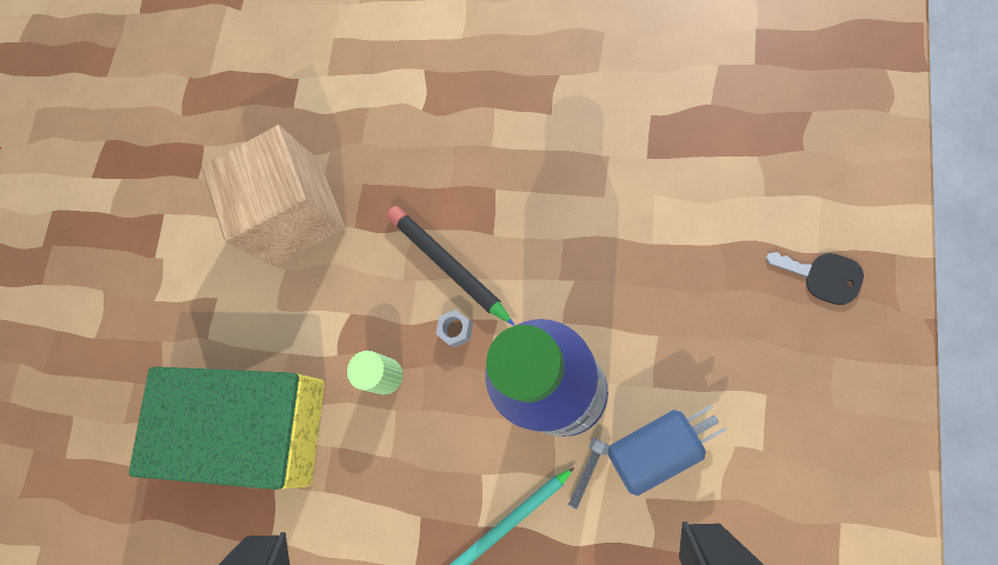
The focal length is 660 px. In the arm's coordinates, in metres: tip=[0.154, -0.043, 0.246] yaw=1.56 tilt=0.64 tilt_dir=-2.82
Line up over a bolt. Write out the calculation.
Bolt: at (587, 472)
Where the gripper would land if lowered straight down: (592, 488)
Offset right in the image ~ -0.001 m
Offset up in the image ~ 0.009 m
Image right, in the arm's axes = (cos(yaw), sin(yaw)) = (cos(1.56), sin(1.56)) = (0.011, 1.000)
Image up, in the arm's axes = (-sin(yaw), cos(yaw)) = (-1.000, 0.011)
Move = offset right * image right + offset up * image up = -0.001 * (0.011, 1.000) + 0.009 * (-1.000, 0.011) = (-0.009, -0.001) m
New position = tip + move = (0.154, -0.043) + (-0.009, -0.001) = (0.145, -0.044) m
Distance to move = sqrt((-0.009)**2 + (-0.001)**2) = 0.009 m
Already lined up (within 0.02 m)? 0.009 < 0.02, so yes
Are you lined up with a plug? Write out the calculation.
Plug: at (660, 450)
Where the gripper would land if lowered straight down: (592, 488)
Offset right in the image ~ 0.039 m
Offset up in the image ~ 0.019 m
Image right, in the arm's axes = (cos(yaw), sin(yaw)) = (cos(1.56), sin(1.56)) = (0.011, 1.000)
Image up, in the arm's axes = (-sin(yaw), cos(yaw)) = (-1.000, 0.011)
Move = offset right * image right + offset up * image up = 0.039 * (0.011, 1.000) + 0.019 * (-1.000, 0.011) = (-0.019, 0.039) m
New position = tip + move = (0.154, -0.043) + (-0.019, 0.039) = (0.135, -0.004) m
Distance to move = sqrt((-0.019)**2 + 0.039**2) = 0.043 m
Lined up (within 0.02 m)? 0.043 >= 0.02, so no
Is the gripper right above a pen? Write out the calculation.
Pen: at (512, 519)
Where the gripper would land if lowered straight down: (592, 488)
Offset right in the image ~ -0.045 m
Offset up in the image ~ -0.015 m
Image right, in the arm's axes = (cos(yaw), sin(yaw)) = (cos(1.56), sin(1.56)) = (0.011, 1.000)
Image up, in the arm's axes = (-sin(yaw), cos(yaw)) = (-1.000, 0.011)
Move = offset right * image right + offset up * image up = -0.045 * (0.011, 1.000) + (-0.015) * (-1.000, 0.011) = (0.015, -0.045) m
New position = tip + move = (0.154, -0.043) + (0.015, -0.045) = (0.169, -0.088) m
Distance to move = sqrt(0.015**2 + (-0.045)**2) = 0.047 m
Lined up (within 0.02 m)? 0.047 >= 0.02, so no
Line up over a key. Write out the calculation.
Key: at (826, 276)
Where the gripper would land if lowered straight down: (592, 488)
Offset right in the image ~ 0.137 m
Offset up in the image ~ 0.110 m
Image right, in the arm's axes = (cos(yaw), sin(yaw)) = (cos(1.56), sin(1.56)) = (0.011, 1.000)
Image up, in the arm's axes = (-sin(yaw), cos(yaw)) = (-1.000, 0.011)
Move = offset right * image right + offset up * image up = 0.137 * (0.011, 1.000) + 0.110 * (-1.000, 0.011) = (-0.108, 0.138) m
New position = tip + move = (0.154, -0.043) + (-0.108, 0.138) = (0.046, 0.095) m
Distance to move = sqrt((-0.108)**2 + 0.138**2) = 0.175 m
Already lined up (within 0.02 m)? 0.175 >= 0.02, so no
